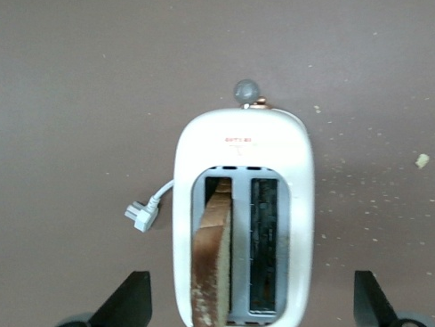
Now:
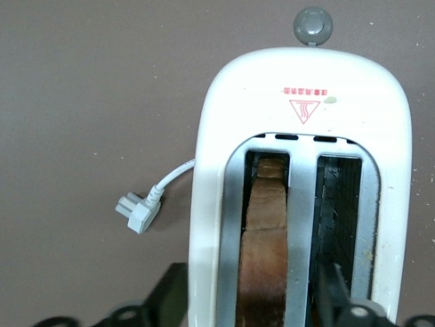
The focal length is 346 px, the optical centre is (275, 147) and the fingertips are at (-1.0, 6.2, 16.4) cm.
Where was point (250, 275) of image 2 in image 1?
[197, 252]
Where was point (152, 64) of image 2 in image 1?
[146, 104]
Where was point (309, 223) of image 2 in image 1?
[247, 221]
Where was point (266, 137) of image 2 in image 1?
[216, 168]
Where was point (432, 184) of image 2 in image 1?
[363, 186]
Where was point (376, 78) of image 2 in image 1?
[285, 128]
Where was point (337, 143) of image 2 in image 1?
[261, 170]
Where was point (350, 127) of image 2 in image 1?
[267, 161]
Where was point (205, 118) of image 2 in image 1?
[178, 158]
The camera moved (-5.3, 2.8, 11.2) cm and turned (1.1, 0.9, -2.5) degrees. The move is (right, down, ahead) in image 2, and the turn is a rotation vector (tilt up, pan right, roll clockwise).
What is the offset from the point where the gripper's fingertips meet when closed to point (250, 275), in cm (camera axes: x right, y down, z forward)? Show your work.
Match in image 1: (197, 252)
Lens distortion: small
Corrected for the turn = (197, 252) rotated by (-1.1, -0.9, 2.5) degrees = (186, 256)
Parallax in x = 186 − 250 = -64 px
Pixels from centre = 186 − 275 = -89 px
Depth = (focal length × move right − pixels from centre × move ahead) ÷ parallax = (346 × (-5.3) − (-89) × 11.2) ÷ (-64) = (-1833.8 − (-996.8)) ÷ (-64) = -837 ÷ (-64) = 13.1 cm
Right of the camera = (x − centre x) × depth ÷ focal length = (250 − 275) × 13.1 ÷ 346 = -0.9 cm
Down from the camera = (y − centre y) × depth ÷ focal length = (275 − 147) × 13.1 ÷ 346 = 4.8 cm
From the fingertips = (right, down, depth) − fingertips = (-0.9, 4.8, 13.1) − (-1.0, 6.2, 16.4) = (0.1, -1.4, -3.3) cm
Would the fingertips close on that exact spot? maybe
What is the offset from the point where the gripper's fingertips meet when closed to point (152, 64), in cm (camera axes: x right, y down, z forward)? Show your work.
Match in image 1: (146, 104)
Lens distortion: small
Corrected for the turn = (146, 104) rotated by (-1.1, -0.9, 2.5) degrees = (142, 105)
Parallax in y = 105 − 64 = 41 px
Pixels from centre = 105 − 147 = -42 px
Depth = (focal length × move down − pixels from centre × move ahead) ÷ parallax = (346 × 2.8 − (-42) × 11.2) ÷ 41 = (968.8 − (-470.4)) ÷ 41 = 1439.2 ÷ 41 = 35.1 cm
Right of the camera = (x − centre x) × depth ÷ focal length = (152 − 275) × 35.1 ÷ 346 = -12.5 cm
Down from the camera = (y − centre y) × depth ÷ focal length = (64 − 147) × 35.1 ÷ 346 = -8.4 cm
From the fingertips = (right, down, depth) − fingertips = (-12.5, -8.4, 35.1) − (-1.0, 6.2, 16.4) = (-11.5, -14.6, 18.7) cm
Would the fingertips close on that exact spot? no
